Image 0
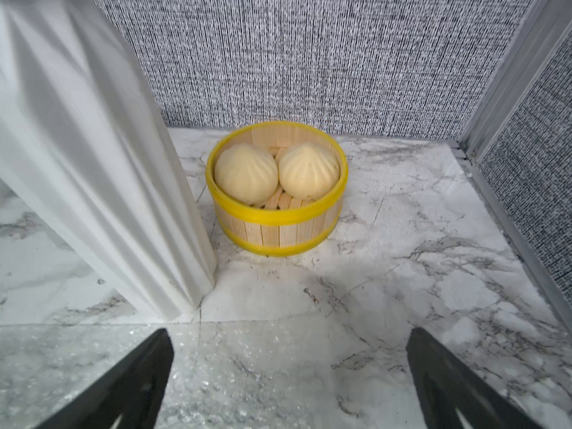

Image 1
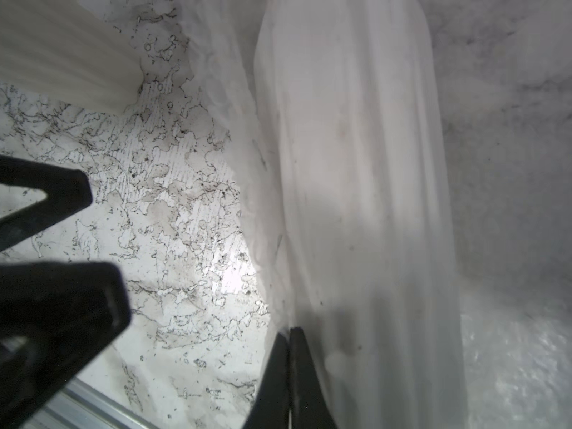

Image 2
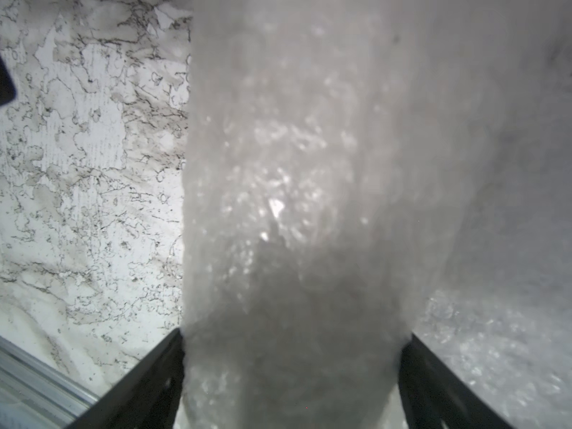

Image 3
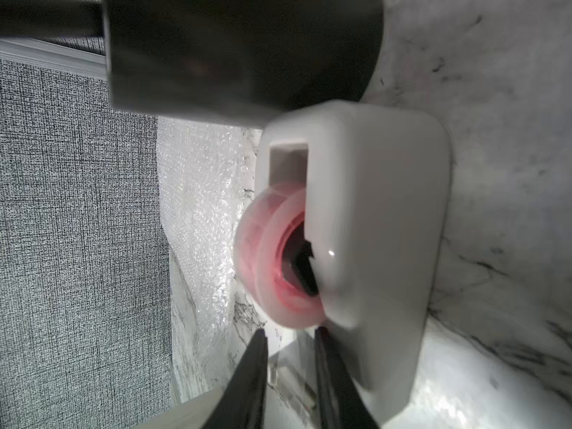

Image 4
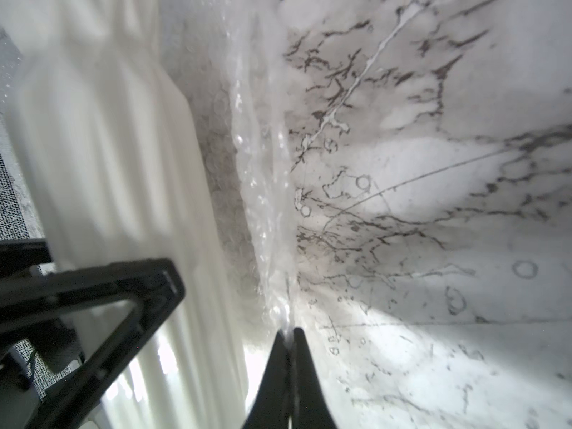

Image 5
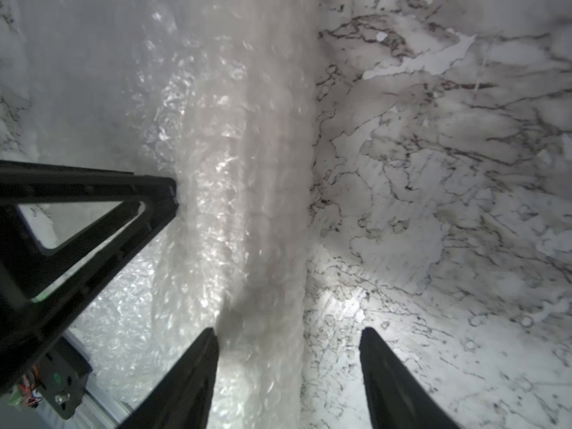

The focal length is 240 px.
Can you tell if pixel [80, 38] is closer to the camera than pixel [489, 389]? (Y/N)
N.
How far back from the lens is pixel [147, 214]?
123 mm.
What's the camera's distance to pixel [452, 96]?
112 mm.
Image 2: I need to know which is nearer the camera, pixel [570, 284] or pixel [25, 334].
Pixel [570, 284].
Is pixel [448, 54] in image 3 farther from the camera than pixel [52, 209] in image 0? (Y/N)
N.
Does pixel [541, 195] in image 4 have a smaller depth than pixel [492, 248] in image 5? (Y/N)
Y.
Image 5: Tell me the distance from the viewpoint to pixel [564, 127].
100 mm.
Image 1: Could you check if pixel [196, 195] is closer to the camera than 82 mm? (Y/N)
N.
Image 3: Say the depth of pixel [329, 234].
65 mm.
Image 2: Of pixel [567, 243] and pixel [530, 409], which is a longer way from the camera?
Pixel [530, 409].
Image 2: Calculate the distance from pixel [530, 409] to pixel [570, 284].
70 mm.
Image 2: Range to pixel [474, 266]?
120 mm.
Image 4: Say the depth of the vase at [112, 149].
78 mm.
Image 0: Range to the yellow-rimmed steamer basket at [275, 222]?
225 mm.
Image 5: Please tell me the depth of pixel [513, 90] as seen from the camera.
104 mm.
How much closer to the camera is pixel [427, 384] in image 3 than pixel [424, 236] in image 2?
31 mm.
